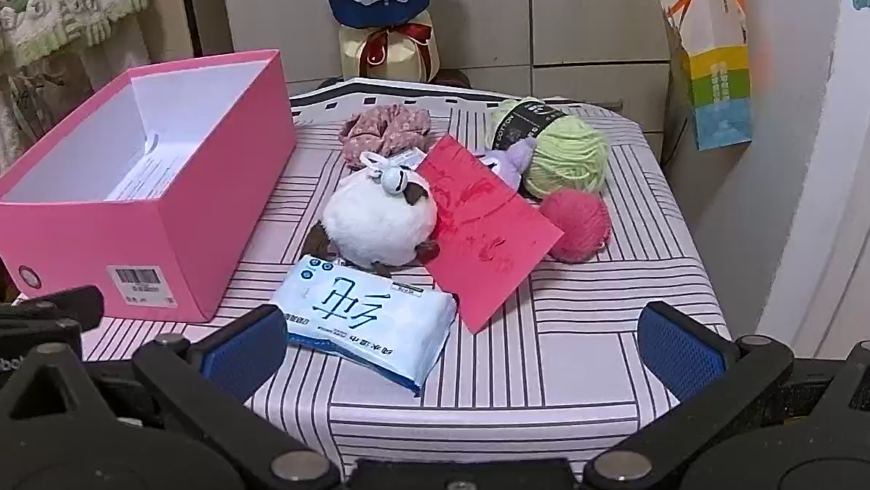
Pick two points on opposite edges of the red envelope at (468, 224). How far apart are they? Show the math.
Physical size ~ 8.8 cm
Edge pixels: (428, 270), (504, 183)
Size in pixels = sqrt((504 - 428)**2 + (270 - 183)**2) = 116 px
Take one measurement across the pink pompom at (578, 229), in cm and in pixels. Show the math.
Physical size ~ 5.8 cm
Edge pixels: (569, 189), (585, 260)
Size in pixels = sqrt((585 - 569)**2 + (260 - 189)**2) = 73 px
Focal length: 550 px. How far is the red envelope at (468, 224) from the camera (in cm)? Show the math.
Depth = focal length * physical size / size in pixels = 550 * 8.8 / 116 = 41.7 cm
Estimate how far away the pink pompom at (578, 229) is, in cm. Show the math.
Depth = focal length * physical size / size in pixels = 550 * 5.8 / 73 = 43.7 cm
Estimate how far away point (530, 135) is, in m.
0.477
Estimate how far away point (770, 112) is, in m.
0.775
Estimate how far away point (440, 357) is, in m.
0.340
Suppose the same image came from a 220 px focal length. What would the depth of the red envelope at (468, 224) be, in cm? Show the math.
Depth = focal length * physical size / size in pixels = 220 * 8.8 / 116 = 16.7 cm
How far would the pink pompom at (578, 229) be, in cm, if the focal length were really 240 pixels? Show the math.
Depth = focal length * physical size / size in pixels = 240 * 5.8 / 73 = 19.1 cm
